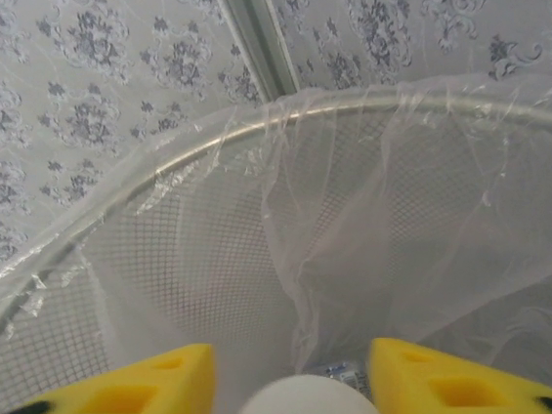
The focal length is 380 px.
Operator: How much distance lies between the surface at x=192, y=56 and the surface at x=363, y=69, point to point? Give it in metres. Tell me briefly.
Robot: Roughly 0.203 meters in a straight line.
Operator: How much distance lies between the surface at x=542, y=320 and the surface at x=536, y=396, point to point? Give it in metres. Tell me briefly.
Robot: Roughly 0.142 meters in a straight line.
Operator: How much distance lies between the surface at x=362, y=60 and the surface at x=90, y=110, point to point? Give it in metres. Tell me briefly.
Robot: Roughly 0.277 meters in a straight line.
Operator: When you look at this photo, can you tell me which of the two, the surface at x=531, y=387 or the surface at x=542, y=320, is positioned farther away from the camera that took it? Tell me briefly.
Robot: The surface at x=542, y=320 sits farther back.
